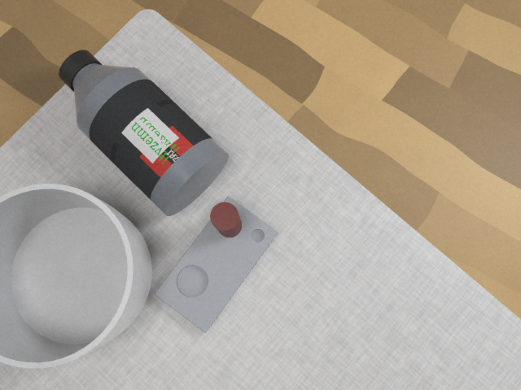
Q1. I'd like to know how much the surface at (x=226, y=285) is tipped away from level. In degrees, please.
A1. 0

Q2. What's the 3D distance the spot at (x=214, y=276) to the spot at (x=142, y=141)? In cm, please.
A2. 11.3

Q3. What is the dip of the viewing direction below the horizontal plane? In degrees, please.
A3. 80

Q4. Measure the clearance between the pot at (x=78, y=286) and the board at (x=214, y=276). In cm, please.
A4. 0.5

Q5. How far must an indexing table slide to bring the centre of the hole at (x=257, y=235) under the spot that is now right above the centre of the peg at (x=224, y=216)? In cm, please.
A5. 2.3

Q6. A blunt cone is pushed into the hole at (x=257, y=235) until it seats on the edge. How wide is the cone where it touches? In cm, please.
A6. 1.0

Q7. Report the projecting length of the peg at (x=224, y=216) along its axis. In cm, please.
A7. 5.5

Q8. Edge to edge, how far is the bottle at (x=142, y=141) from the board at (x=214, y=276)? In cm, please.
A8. 1.8

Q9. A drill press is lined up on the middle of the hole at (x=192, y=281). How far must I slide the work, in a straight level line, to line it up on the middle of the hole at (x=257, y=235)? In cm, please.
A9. 5.9

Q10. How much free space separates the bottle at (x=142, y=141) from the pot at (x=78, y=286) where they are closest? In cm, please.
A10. 2.2

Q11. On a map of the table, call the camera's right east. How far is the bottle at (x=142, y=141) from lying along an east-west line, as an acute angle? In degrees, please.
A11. 44

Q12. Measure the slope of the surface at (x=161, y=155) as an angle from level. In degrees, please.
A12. 8

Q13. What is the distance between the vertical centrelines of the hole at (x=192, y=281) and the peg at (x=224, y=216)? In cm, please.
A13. 5.0

